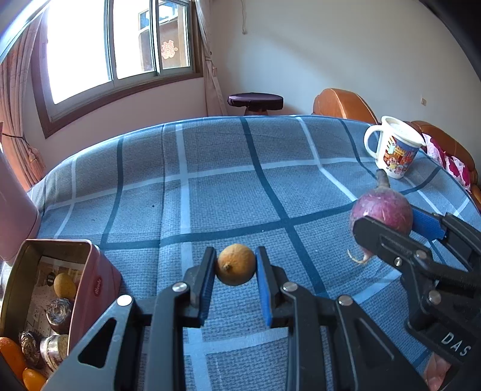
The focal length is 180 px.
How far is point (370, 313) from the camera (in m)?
0.103
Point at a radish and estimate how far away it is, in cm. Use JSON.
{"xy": [381, 210], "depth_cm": 8.3}
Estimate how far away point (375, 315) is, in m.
0.101
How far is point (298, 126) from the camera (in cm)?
27.9
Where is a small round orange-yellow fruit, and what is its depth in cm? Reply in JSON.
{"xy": [236, 265], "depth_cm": 10.1}
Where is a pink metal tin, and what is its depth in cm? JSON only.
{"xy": [87, 265], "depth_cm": 9.7}
